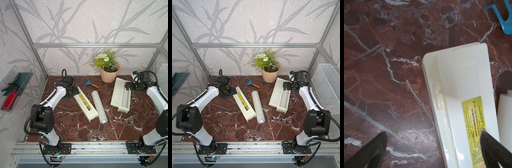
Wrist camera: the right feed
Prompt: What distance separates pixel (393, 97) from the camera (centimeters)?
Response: 20.1

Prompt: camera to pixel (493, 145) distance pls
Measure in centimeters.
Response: 7.1

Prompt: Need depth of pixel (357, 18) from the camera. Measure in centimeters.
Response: 18.0

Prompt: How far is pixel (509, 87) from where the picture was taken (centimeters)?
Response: 24.1

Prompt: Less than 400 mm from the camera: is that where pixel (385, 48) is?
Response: Yes.

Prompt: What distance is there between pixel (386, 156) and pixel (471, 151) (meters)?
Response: 0.180

